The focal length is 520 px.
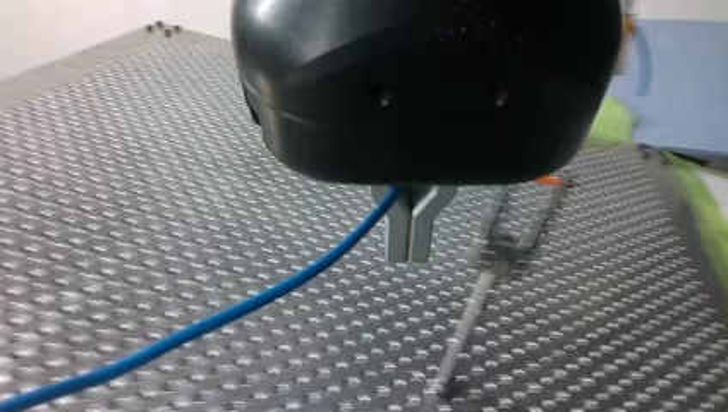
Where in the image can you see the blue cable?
(258, 301)

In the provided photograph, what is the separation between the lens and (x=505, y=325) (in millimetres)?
403

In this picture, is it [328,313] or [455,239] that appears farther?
[455,239]

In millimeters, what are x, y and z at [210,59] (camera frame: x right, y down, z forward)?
(-230, -235, 754)

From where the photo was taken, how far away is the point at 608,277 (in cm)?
48.5

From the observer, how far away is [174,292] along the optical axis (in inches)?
14.45

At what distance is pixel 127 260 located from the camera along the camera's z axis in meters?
0.386

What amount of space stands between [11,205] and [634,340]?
0.505 m

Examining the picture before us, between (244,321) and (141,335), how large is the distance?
0.211 feet

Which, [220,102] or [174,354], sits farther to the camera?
[220,102]

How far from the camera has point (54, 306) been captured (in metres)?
0.338

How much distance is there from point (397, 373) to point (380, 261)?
0.378ft

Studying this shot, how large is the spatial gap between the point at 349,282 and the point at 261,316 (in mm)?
77

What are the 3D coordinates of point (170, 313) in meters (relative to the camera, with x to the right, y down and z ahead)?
(-0.134, 0.061, 0.353)

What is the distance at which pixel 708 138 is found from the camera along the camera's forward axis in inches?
31.68

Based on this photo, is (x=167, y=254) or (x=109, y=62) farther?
(x=109, y=62)

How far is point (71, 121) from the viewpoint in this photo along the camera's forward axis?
53.6cm

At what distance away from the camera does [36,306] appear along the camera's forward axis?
13.21 inches
